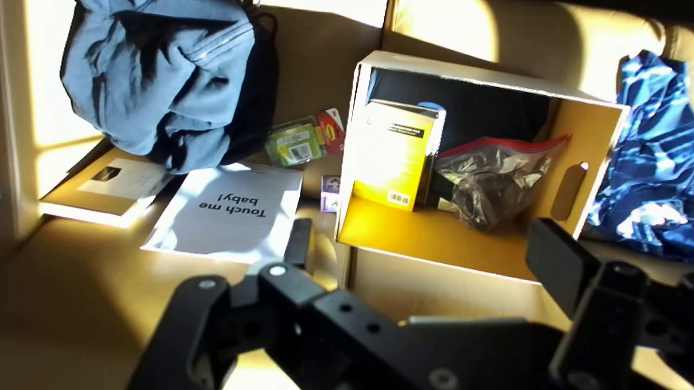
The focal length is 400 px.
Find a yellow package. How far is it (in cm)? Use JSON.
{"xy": [390, 157], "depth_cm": 82.1}
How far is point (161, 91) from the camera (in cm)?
69.3
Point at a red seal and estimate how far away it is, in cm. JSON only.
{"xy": [493, 179], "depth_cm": 82.2}
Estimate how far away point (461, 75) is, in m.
0.636
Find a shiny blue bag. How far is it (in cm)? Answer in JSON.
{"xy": [650, 163], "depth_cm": 84.6}
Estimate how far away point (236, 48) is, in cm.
68.3
